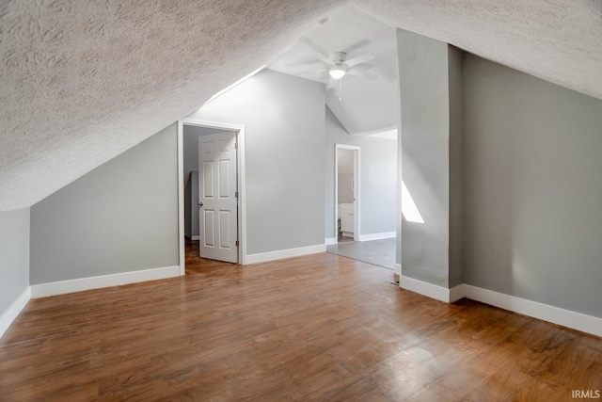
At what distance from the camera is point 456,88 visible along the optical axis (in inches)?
119

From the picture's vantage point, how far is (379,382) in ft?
5.68

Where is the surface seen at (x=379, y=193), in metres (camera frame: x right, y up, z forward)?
(2.04, 0.20, 7.24)

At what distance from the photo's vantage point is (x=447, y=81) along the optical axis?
9.57ft

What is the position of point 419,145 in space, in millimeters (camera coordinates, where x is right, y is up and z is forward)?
(1364, 641, 3221)

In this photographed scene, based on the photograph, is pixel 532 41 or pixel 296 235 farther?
pixel 296 235

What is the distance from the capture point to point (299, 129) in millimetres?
5168

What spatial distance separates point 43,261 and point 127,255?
0.81 meters

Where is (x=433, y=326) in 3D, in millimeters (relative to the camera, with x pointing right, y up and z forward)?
(1167, -1104, 2461)

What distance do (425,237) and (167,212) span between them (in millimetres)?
3381

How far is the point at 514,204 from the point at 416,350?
1778 millimetres

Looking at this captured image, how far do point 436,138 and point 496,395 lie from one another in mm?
2321

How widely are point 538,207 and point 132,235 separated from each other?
4576 millimetres

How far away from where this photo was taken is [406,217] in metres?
3.39

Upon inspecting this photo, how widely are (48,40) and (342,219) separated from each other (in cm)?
709

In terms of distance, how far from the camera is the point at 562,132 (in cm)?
246

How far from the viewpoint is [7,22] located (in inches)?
21.7

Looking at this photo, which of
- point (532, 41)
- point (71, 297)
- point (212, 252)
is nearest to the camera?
point (532, 41)

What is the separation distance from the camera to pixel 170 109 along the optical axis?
2.49 meters

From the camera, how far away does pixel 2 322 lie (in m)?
2.34

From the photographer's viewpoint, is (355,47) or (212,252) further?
(212,252)

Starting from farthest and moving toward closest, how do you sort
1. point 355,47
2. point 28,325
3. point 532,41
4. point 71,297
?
1. point 355,47
2. point 71,297
3. point 28,325
4. point 532,41
